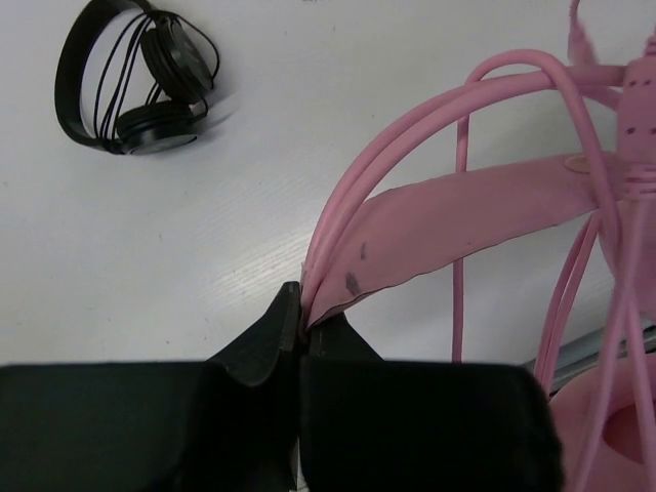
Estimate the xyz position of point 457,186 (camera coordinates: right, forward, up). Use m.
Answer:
(0.041, 0.128, 0.020)

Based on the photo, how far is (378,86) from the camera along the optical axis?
36.4 centimetres

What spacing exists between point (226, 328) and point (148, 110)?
215 millimetres

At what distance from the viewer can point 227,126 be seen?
1.284 ft

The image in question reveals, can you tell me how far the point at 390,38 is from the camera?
1.180ft

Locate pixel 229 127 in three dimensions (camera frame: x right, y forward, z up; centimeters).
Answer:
(-9.6, 39.1, 11.9)

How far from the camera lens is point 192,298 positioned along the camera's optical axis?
411 millimetres

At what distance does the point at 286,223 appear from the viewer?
0.389 metres

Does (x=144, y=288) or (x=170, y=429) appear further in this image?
(x=144, y=288)

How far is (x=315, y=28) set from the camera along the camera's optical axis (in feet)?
1.215

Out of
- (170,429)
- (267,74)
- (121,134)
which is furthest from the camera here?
(267,74)

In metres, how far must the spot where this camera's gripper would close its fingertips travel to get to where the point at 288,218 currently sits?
0.245

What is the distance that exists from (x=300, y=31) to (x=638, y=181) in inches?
13.06

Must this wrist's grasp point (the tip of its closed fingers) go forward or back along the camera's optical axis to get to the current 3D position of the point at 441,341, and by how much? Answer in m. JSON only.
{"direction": "forward", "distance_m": 0.221}

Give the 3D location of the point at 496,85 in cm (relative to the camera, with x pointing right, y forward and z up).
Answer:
(4.9, 11.6, 4.8)

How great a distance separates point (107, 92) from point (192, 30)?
11.0 centimetres

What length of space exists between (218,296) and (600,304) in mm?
351

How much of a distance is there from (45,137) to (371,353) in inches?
19.05

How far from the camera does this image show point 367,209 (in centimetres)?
12.9

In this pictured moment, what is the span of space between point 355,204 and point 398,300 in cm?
26.8

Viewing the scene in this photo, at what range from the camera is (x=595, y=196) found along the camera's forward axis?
0.391 ft

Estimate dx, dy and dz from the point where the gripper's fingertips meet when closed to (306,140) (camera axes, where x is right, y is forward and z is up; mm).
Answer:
(-14, 230, 119)

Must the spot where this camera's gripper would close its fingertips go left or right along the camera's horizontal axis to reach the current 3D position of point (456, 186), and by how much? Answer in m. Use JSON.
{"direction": "right", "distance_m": 0.047}

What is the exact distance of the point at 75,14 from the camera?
410mm

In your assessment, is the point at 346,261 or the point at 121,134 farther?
the point at 121,134

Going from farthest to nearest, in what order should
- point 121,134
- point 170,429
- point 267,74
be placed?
1. point 267,74
2. point 121,134
3. point 170,429
